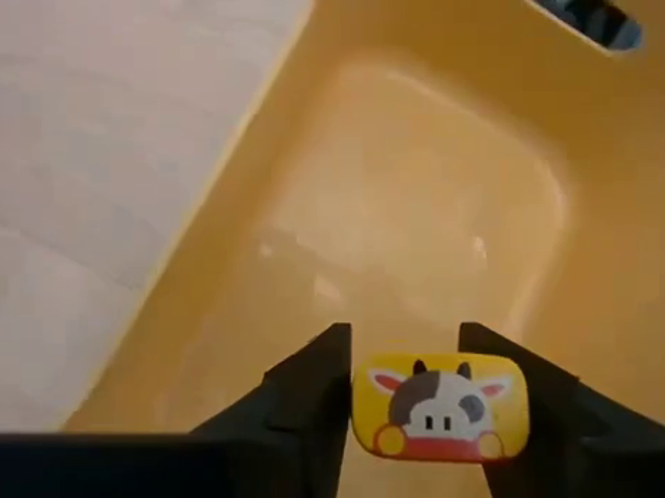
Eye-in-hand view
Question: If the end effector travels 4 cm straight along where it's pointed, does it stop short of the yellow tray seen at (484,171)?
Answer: Yes.

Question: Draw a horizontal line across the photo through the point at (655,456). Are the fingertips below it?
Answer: No.

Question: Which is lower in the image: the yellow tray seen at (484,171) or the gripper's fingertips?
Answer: The gripper's fingertips.

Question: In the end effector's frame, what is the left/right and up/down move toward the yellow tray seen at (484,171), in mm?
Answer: Right: 37 mm; up: 24 mm.

